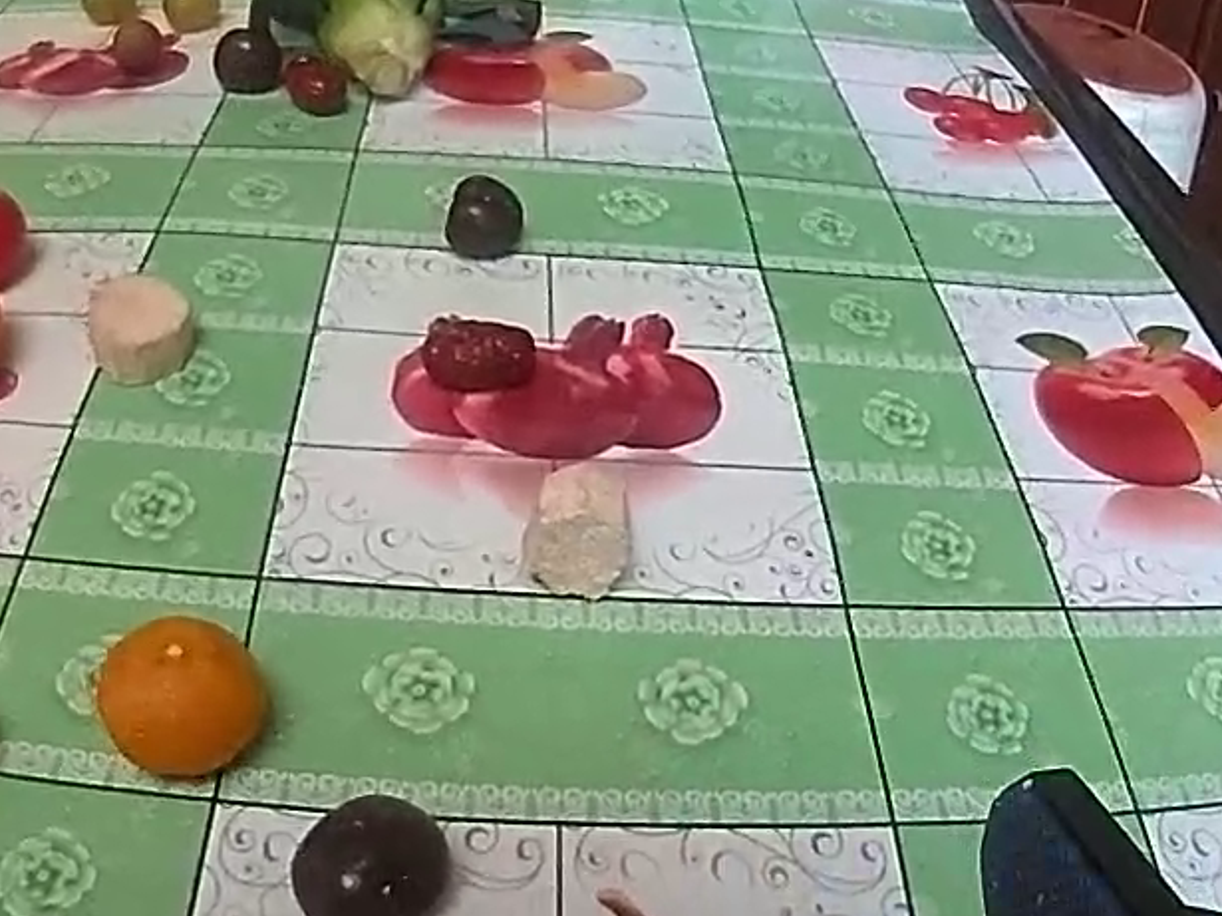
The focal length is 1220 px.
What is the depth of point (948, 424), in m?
0.321
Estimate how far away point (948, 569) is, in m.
0.279
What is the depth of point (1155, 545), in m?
0.284
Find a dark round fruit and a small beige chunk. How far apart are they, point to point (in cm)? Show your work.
Dark round fruit: pixel (368, 875), depth ≈ 19.7 cm
Small beige chunk: pixel (577, 533), depth ≈ 26.2 cm
Offset in the image plane ≈ 6.7 cm
Depth offset = 26.2 - 19.7 = 6.5 cm
Total distance = √(offset in the image plane² + depth offset²) = √(6.7² + 6.5²) = 9.3 cm
